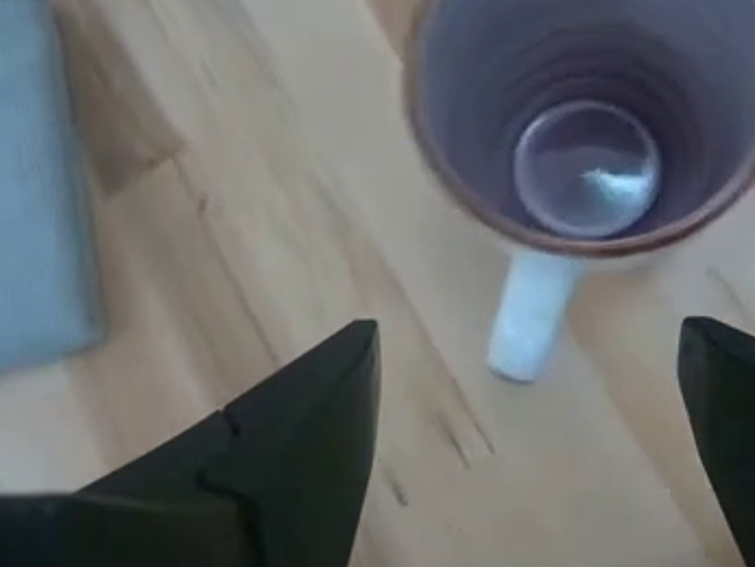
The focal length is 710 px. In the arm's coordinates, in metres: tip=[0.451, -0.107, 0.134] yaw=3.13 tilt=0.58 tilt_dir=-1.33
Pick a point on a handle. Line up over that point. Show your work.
Handle: pixel (544, 275)
Going straight down, the gripper lands at: (557, 357)
Offset right in the picture ~ 0.000 m
Offset up in the picture ~ 0.017 m
Picture right, in the arm's axes = (cos(yaw), sin(yaw)) = (cos(3.13), sin(3.13)) = (-1.000, 0.012)
Picture up, in the arm's axes = (-sin(yaw), cos(yaw)) = (-0.012, -1.000)
Move = offset right * picture right + offset up * picture up = 0.000 * (-1.000, 0.012) + 0.017 * (-0.012, -1.000) = (0.000, -0.017) m
New position = tip + move = (0.451, -0.107) + (0.000, -0.017) = (0.451, -0.124) m
Length of the move = sqrt(0.000**2 + (-0.017)**2) = 0.017 m
Lined up before the move (within 0.02 m)? 0.017 < 0.02, so yes
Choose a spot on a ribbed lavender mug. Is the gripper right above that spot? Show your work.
Ribbed lavender mug: pixel (598, 77)
Going straight down, the gripper lands at: (557, 357)
Offset right in the picture ~ 0.017 m
Offset up in the picture ~ 0.090 m
Picture right, in the arm's axes = (cos(yaw), sin(yaw)) = (cos(3.13), sin(3.13)) = (-1.000, 0.012)
Picture up, in the arm's axes = (-sin(yaw), cos(yaw)) = (-0.012, -1.000)
Move = offset right * picture right + offset up * picture up = 0.017 * (-1.000, 0.012) + 0.090 * (-0.012, -1.000) = (-0.018, -0.090) m
New position = tip + move = (0.451, -0.107) + (-0.018, -0.090) = (0.433, -0.197) m
Length of the move = sqrt((-0.018)**2 + (-0.090)**2) = 0.092 m
Lined up (within 0.02 m)? 0.092 >= 0.02, so no
